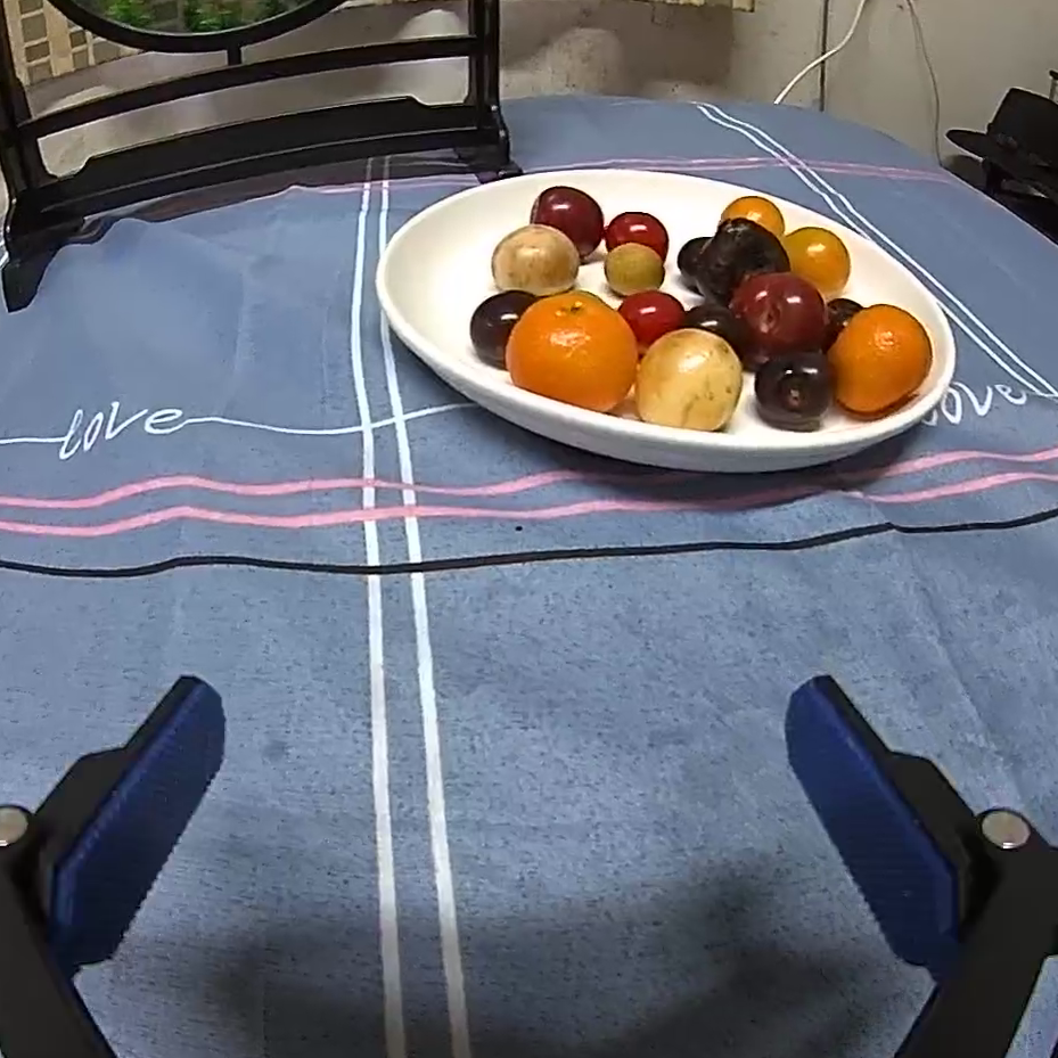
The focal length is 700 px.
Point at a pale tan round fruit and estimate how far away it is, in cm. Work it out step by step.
Location: (687, 378)
Opposite edges: (638, 369), (741, 390)
Size in pixels = √((741 − 638)² + (390 − 369)²) = 105 px
Actual size ≈ 3.6 cm
Distance from the camera = focal length × actual size / size in pixels = 700 × 3.6 / 105 = 24.0 cm
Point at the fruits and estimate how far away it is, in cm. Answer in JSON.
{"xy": [670, 312], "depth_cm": 26.3}
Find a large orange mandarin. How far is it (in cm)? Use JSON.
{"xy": [574, 352], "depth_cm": 22.7}
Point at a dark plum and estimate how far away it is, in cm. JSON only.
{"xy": [792, 392], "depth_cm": 23.5}
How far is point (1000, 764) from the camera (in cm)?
14.7
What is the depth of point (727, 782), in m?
0.157
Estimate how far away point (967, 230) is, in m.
0.397
